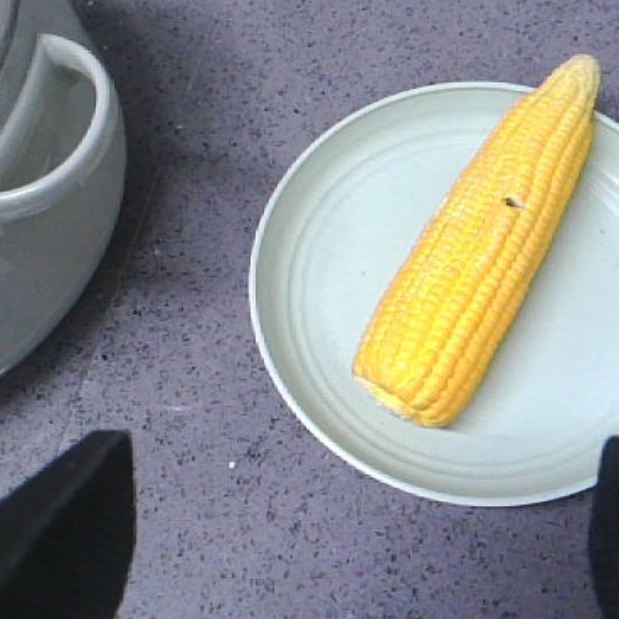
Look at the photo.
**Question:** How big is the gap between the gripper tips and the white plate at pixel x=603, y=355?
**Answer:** Approximately 25.5 cm.

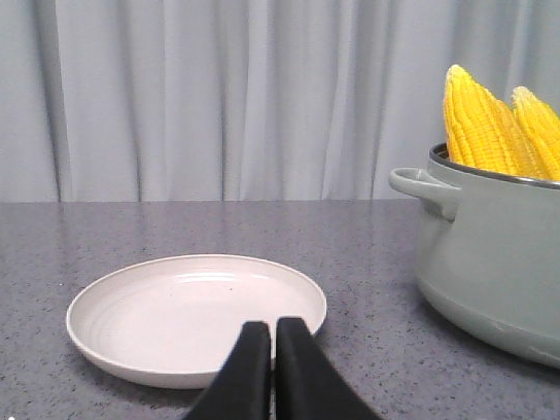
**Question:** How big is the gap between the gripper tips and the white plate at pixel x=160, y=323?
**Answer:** Approximately 29.6 cm.

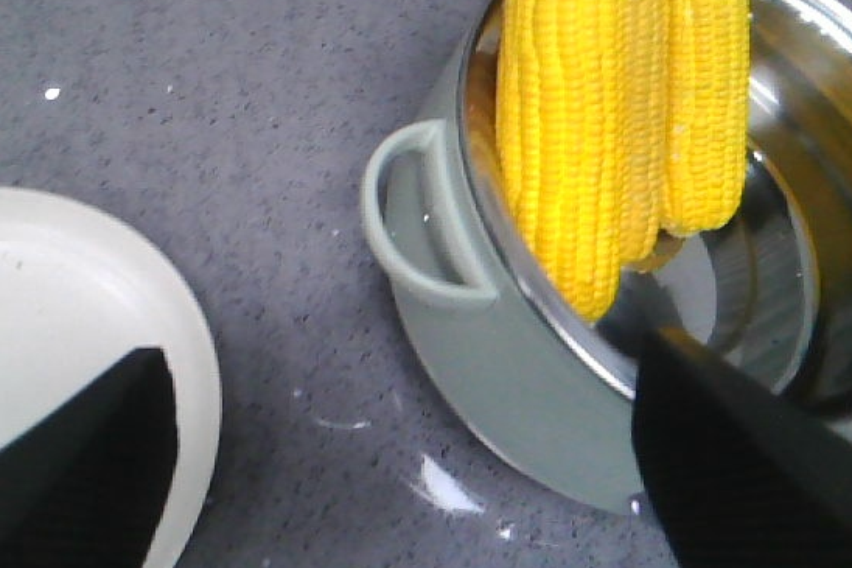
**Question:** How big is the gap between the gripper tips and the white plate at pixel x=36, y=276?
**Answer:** Approximately 27.2 cm.

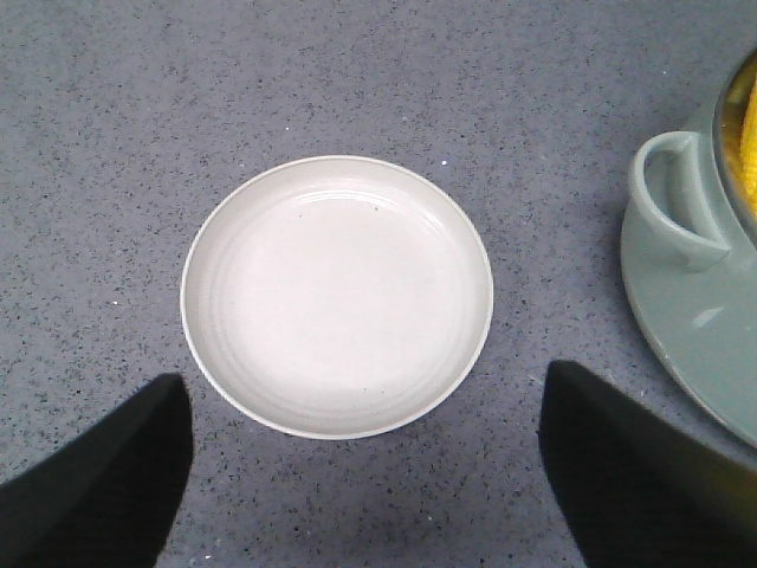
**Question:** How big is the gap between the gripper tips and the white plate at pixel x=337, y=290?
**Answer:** Approximately 26.5 cm.

